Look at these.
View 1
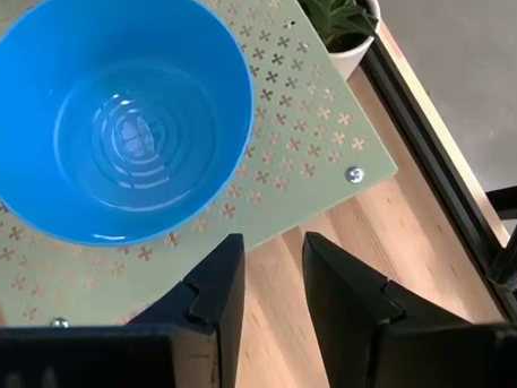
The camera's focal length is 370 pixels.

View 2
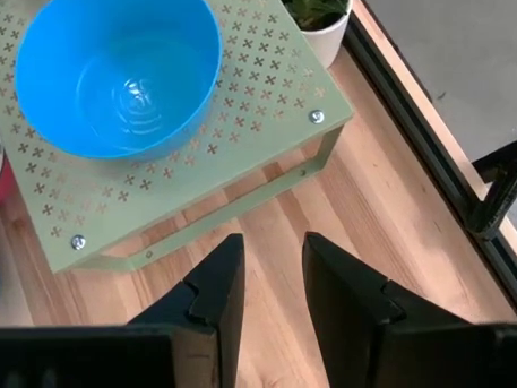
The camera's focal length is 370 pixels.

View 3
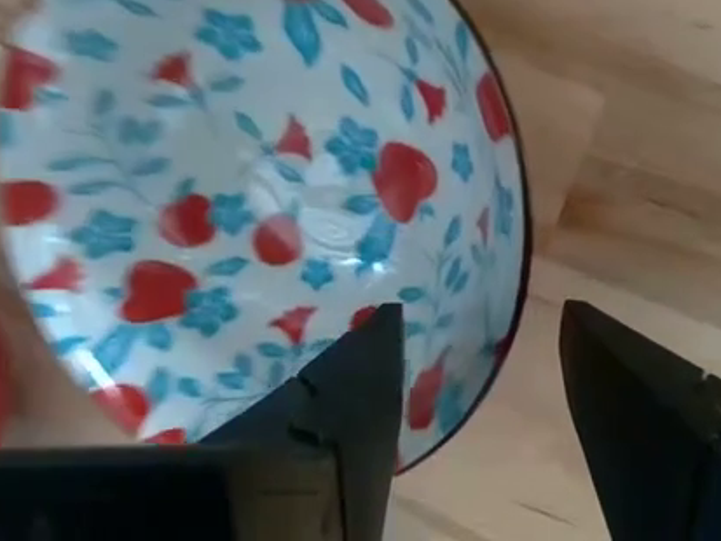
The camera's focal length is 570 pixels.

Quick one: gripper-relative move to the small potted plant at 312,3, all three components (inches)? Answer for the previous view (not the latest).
right: 2.0, up: 3.7 and forward: 10.4
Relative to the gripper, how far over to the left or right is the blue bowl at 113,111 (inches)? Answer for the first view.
left: 3.2
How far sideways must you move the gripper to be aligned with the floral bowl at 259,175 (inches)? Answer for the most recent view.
left: 2.3
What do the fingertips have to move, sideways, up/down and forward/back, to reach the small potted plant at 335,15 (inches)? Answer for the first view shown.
right: 2.3, up: 3.1 and forward: 8.2
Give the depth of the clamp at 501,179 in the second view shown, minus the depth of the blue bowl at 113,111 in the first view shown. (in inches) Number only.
4.8
